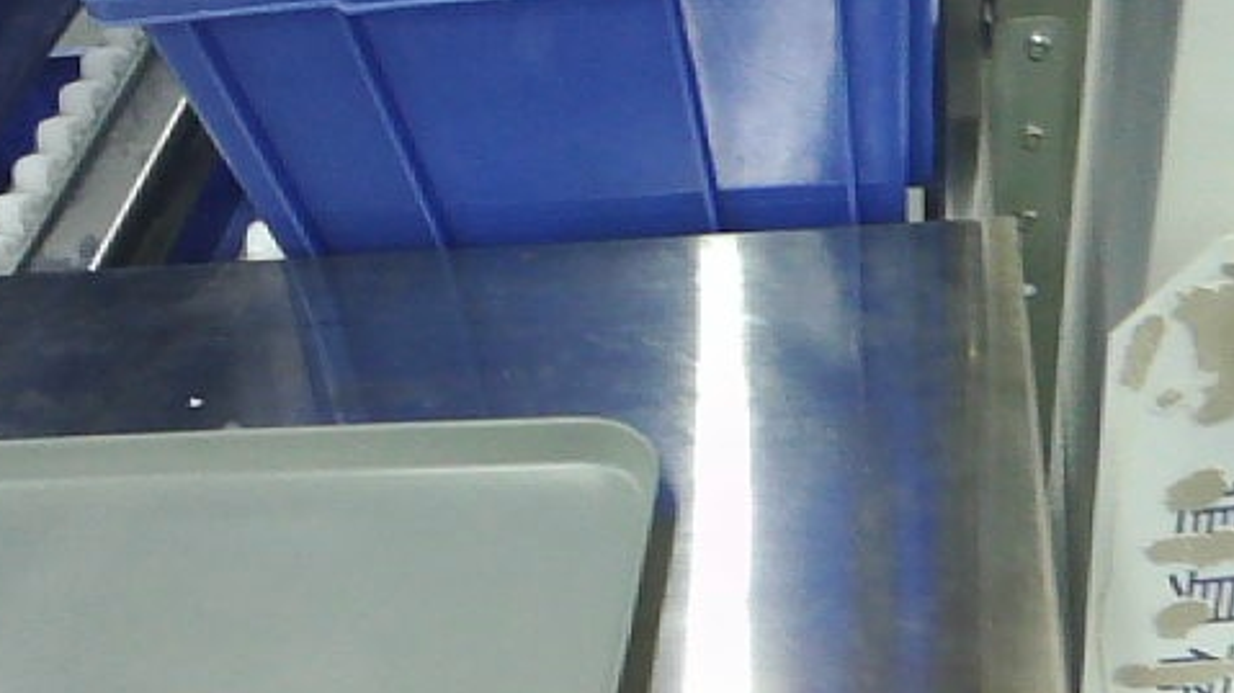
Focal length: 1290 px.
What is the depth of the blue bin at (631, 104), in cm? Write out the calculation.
Real size ≈ 31.2 cm
Edge pixels: (197, 104), (933, 104)
Size in pixels = 933 - 197 = 736 px
Distance from the camera = focal length × real size / size in pixels = 1290 × 31.2 / 736 = 54.7 cm
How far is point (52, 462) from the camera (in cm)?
48.9
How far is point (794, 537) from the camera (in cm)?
43.0
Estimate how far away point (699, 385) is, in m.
0.50
